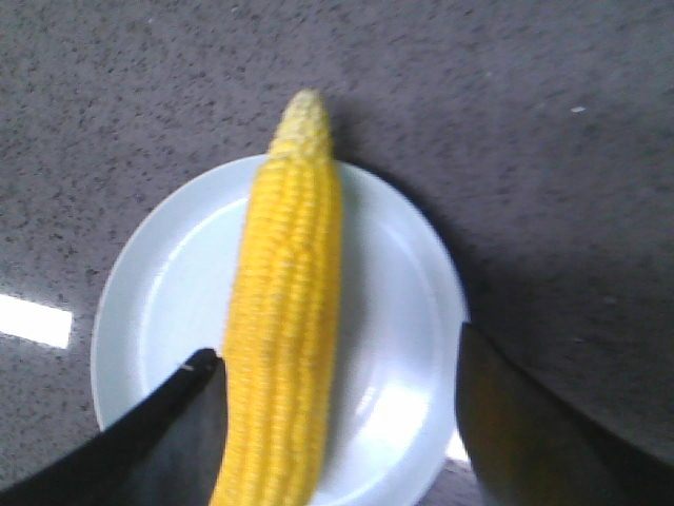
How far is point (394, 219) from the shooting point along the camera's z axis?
0.231 m

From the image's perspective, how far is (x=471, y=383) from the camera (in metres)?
0.107

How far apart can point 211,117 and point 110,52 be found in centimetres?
8.0

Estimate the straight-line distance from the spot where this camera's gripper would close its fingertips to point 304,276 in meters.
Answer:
0.088

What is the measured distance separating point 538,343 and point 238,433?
12.8 cm

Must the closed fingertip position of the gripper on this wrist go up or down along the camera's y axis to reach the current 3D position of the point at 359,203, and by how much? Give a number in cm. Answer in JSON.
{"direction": "up", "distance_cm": 4.9}

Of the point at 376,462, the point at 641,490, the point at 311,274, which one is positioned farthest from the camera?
the point at 376,462

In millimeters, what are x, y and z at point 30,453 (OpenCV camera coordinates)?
(-166, 116, 286)

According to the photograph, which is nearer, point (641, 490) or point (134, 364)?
point (641, 490)

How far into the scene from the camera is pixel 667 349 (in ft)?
0.681

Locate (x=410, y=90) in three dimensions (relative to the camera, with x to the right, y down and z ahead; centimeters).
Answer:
(3.7, -7.2, 24.8)

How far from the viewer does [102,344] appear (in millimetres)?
258

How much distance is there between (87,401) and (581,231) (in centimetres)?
25.9

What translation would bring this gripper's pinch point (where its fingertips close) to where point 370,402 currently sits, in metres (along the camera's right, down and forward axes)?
(0.013, 0.040, 0.115)

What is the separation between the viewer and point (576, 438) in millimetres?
75

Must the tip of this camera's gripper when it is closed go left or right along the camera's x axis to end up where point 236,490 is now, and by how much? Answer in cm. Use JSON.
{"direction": "left", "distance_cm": 4.0}

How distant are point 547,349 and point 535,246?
44 mm

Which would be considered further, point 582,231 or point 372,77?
point 372,77

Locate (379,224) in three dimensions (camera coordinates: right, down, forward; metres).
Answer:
(0.021, -0.008, 0.237)

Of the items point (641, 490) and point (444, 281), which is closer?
point (641, 490)

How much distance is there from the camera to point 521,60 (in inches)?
9.28

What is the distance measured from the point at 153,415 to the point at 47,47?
0.307 meters

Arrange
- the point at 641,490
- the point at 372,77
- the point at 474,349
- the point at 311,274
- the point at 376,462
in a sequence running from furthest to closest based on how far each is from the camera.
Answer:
the point at 372,77, the point at 376,462, the point at 311,274, the point at 474,349, the point at 641,490

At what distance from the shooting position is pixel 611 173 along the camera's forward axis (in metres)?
0.221

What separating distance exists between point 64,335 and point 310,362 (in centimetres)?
16.3

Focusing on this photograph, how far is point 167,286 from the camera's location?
268 mm

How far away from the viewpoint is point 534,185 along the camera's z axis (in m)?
0.228
